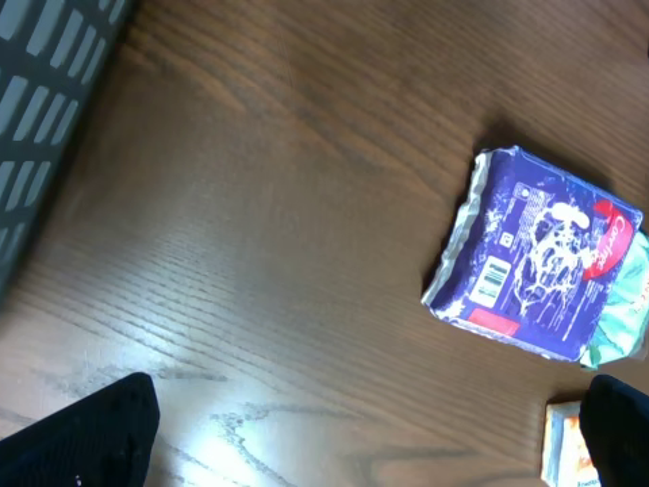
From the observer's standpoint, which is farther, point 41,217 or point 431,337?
point 431,337

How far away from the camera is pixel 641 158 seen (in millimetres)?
353

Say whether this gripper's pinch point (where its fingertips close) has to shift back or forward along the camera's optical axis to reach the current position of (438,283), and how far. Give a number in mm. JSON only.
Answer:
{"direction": "forward", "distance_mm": 231}

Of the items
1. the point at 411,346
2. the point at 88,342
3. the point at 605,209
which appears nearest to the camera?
the point at 605,209

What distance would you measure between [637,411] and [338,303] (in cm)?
26.8

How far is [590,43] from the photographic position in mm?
334

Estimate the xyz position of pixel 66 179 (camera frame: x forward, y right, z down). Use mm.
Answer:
(302, -166, -42)

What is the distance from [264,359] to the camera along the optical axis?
1.094 ft

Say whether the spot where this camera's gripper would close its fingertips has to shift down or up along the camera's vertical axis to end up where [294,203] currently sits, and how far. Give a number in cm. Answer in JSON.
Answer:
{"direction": "up", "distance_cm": 6.3}

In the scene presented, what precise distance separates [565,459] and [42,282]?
423 mm

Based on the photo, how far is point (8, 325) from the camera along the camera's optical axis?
30.8cm

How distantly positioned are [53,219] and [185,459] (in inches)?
7.62

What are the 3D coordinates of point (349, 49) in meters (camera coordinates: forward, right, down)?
(0.313, 0.019, -0.138)

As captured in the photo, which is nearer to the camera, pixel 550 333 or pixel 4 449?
pixel 4 449

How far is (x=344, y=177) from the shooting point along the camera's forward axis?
0.324m

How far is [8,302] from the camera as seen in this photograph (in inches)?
12.08

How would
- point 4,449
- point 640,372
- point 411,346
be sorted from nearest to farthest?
point 4,449 < point 411,346 < point 640,372

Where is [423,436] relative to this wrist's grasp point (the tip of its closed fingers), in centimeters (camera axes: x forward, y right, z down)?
(26.4, 7.5, 12.7)

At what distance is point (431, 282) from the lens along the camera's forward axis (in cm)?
34.1

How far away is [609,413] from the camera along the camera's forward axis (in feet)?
0.262

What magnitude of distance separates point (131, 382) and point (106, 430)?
0.037 feet

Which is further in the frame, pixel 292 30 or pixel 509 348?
pixel 509 348

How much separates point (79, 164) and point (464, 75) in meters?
0.278

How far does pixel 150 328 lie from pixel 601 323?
1.112 ft

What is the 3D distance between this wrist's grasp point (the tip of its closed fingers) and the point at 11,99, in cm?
22.8

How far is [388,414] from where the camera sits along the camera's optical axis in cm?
35.2

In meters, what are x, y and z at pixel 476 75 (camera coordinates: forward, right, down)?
(0.326, 0.117, -0.129)
